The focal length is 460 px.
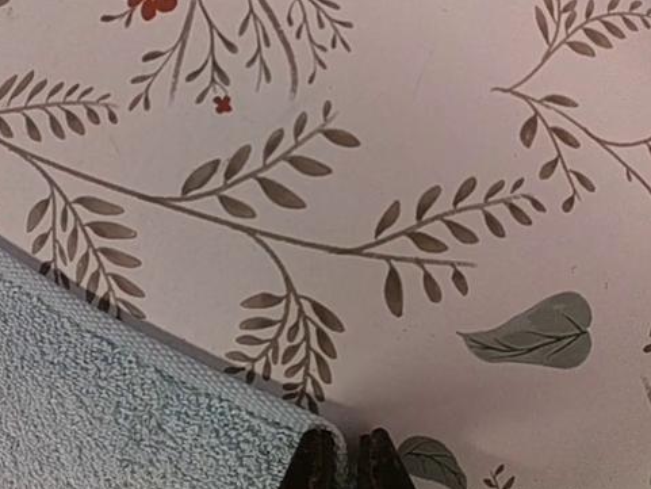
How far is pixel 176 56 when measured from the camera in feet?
0.300

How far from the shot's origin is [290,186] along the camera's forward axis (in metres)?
0.093

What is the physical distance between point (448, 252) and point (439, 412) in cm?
3.6

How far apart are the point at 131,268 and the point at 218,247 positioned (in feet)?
0.070

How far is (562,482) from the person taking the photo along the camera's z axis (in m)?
0.097

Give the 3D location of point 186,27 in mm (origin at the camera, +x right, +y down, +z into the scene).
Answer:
(-31, -47, 91)

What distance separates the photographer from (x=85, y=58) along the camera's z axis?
0.092 metres

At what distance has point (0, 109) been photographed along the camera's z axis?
9.4 cm

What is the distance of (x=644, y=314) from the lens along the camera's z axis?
0.092 metres

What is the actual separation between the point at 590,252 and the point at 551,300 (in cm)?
1.4

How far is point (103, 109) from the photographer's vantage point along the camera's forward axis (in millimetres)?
93

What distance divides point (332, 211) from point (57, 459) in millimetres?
99

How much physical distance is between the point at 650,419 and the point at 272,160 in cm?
11.5

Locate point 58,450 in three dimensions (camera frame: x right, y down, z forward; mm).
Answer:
(-71, 56, 101)

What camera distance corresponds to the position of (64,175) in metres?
0.095

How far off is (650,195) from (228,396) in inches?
4.23

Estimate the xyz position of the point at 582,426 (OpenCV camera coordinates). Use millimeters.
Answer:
(62, 46, 96)

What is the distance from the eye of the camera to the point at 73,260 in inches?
3.82
